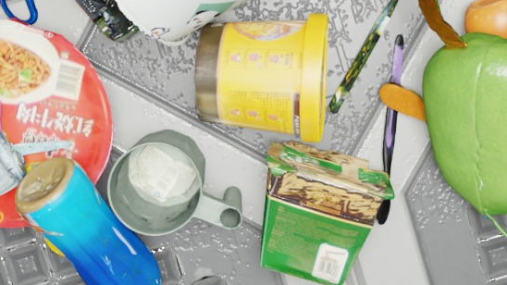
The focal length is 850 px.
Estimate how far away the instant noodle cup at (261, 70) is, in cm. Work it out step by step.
Opposite edges: (194, 78), (326, 78)
Physical size: about 12.2 cm
Size in pixels = 326 - 194 = 132 px
Distance = focal length * physical size / size in pixels = 850 * 12.2 / 132 = 78.6 cm
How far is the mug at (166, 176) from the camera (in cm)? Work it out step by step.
Opposite edges: (107, 192), (241, 193)
Physical size: about 12.6 cm
Size in pixels = sqrt((241 - 107)^2 + (193 - 192)^2) = 134 px
Distance = focal length * physical size / size in pixels = 850 * 12.6 / 134 = 79.9 cm
